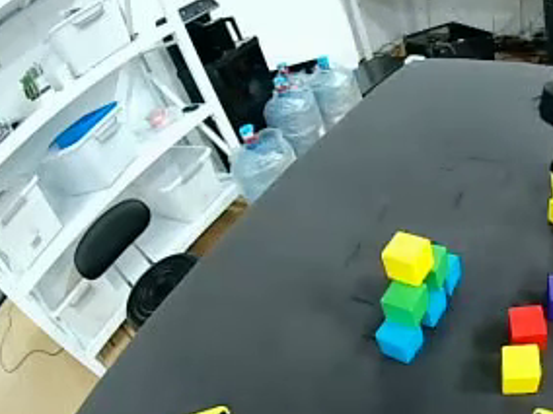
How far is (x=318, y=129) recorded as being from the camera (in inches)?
79.61

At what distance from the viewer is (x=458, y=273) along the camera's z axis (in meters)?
0.370

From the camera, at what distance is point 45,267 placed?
1368 mm

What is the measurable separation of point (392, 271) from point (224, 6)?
7.678 ft

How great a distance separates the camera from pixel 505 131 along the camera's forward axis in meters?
0.540

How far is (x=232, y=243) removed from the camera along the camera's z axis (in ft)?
1.895

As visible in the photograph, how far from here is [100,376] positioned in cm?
154.9

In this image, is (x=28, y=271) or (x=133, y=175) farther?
(x=133, y=175)

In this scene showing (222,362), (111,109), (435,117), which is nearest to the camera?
(222,362)

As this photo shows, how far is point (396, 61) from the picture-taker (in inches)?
111.77

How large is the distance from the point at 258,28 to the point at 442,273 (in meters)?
2.417

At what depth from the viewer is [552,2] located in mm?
1776

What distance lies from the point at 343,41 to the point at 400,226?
2739 millimetres

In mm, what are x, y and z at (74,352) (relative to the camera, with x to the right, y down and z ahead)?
(-871, 550, 1485)

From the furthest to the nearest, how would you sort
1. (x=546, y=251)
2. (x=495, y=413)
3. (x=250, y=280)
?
(x=250, y=280) > (x=546, y=251) > (x=495, y=413)

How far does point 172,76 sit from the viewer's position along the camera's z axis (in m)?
2.064

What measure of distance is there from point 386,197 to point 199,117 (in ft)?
4.520

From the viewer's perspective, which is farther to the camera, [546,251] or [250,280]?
[250,280]

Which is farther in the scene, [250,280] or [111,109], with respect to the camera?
[111,109]

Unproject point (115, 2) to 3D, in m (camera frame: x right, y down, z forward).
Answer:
(-0.654, -0.782, 1.352)

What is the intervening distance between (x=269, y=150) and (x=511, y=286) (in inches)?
53.09

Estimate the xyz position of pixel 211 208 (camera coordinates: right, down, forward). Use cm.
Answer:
(-30.1, 0.4, 187.7)

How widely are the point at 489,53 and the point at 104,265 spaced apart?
2.584 metres
